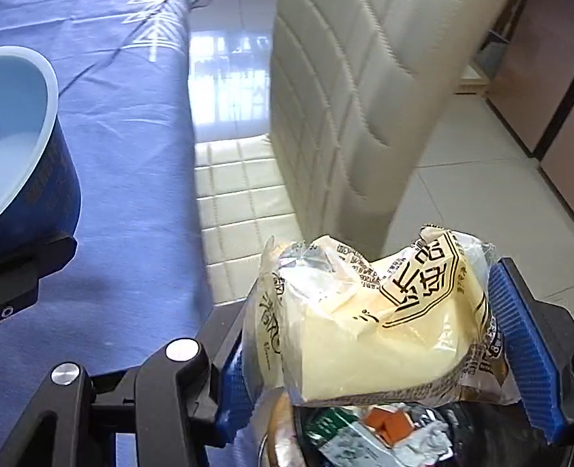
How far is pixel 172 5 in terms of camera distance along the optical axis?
0.46 metres

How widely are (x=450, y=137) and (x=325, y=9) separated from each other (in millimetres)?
1235

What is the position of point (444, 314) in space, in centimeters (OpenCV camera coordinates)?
(3.6, 2.0, 9.4)

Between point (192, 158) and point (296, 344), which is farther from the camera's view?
point (192, 158)

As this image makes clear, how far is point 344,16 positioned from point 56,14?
1.245ft

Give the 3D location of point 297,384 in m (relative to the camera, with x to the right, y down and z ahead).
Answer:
(0.001, 0.033, 0.090)

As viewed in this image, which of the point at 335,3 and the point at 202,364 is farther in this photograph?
the point at 335,3

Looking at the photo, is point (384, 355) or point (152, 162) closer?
point (384, 355)

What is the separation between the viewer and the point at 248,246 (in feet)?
2.09

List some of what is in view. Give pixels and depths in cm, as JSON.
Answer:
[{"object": "crumpled yellow wrapper", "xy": [384, 325], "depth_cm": 9.2}, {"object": "blue tablecloth", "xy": [116, 72], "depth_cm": 36.5}, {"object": "cream chair", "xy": [384, 31], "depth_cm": 29.0}]

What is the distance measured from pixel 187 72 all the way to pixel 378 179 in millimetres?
230

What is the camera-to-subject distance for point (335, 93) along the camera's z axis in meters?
0.41

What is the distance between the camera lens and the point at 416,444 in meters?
0.42

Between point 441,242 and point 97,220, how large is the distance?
23.7 centimetres

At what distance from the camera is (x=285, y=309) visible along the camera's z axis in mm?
98

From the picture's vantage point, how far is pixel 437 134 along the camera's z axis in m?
1.51

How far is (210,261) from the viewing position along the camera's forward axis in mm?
617

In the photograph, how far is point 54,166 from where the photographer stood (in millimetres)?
124
